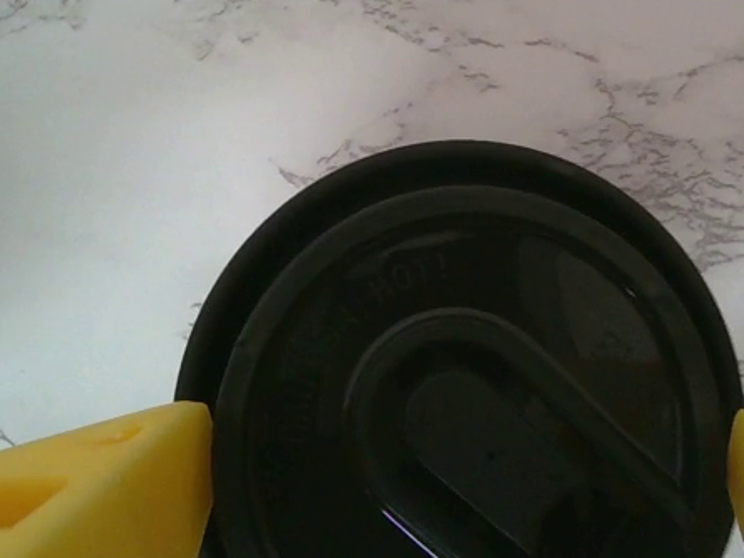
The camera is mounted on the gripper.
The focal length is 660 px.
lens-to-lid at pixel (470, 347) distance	9 centimetres
